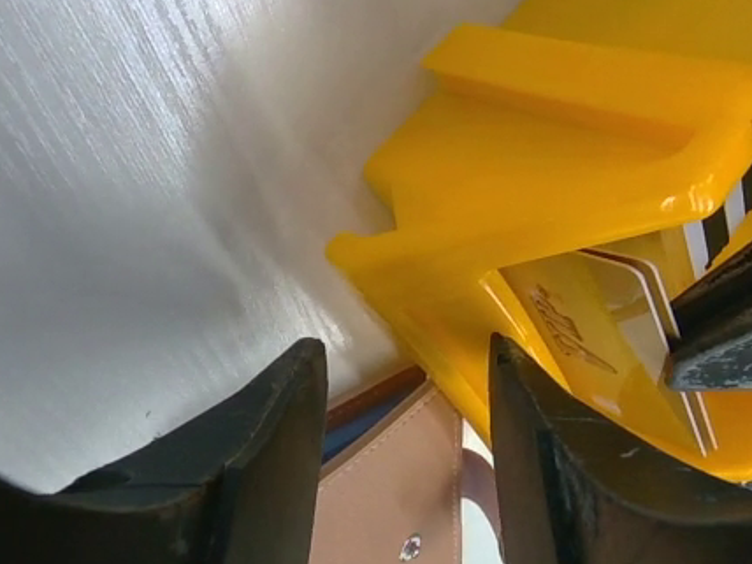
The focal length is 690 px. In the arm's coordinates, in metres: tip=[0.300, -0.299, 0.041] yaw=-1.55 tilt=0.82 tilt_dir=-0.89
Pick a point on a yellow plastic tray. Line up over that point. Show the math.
Yellow plastic tray: at (600, 120)
Where the gripper would land: (405, 354)
Gap right in the picture ~ 0.023 m
Gap up in the picture ~ 0.052 m
Picture right, in the arm's axes = (cos(yaw), sin(yaw)) = (cos(-1.55), sin(-1.55)) = (0.021, -1.000)
Picture up, in the arm's axes = (-sin(yaw), cos(yaw)) = (1.000, 0.021)
Move = gap right * picture right + gap up * picture up = 0.023 * (0.021, -1.000) + 0.052 * (1.000, 0.021) = (0.052, -0.022) m
Goal = tip + move = (0.300, -0.299) + (0.052, -0.022) = (0.352, -0.321) m
Distance to move = sqrt(0.052**2 + (-0.022)**2) = 0.056 m
Lined up before moving (within 0.02 m)? 0.056 >= 0.02, so no
